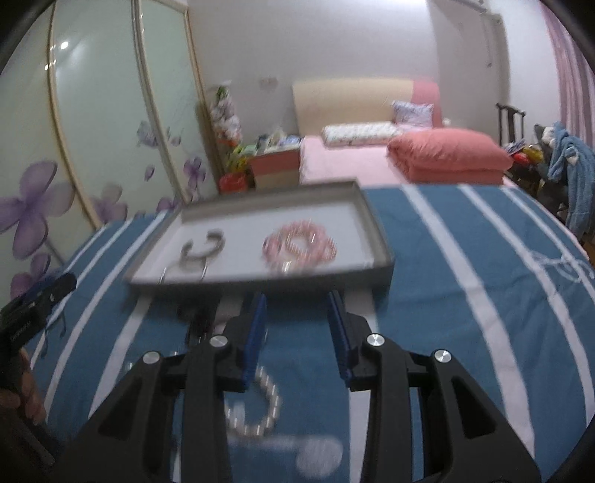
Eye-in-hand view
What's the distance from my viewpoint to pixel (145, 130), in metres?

~1.115 m

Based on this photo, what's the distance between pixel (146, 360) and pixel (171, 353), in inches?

~6.1 in

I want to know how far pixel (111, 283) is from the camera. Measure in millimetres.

~283 mm

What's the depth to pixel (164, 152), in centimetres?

~132.0 cm

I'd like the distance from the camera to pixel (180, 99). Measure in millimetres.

~1437 mm

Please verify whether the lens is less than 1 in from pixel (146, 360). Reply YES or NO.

NO

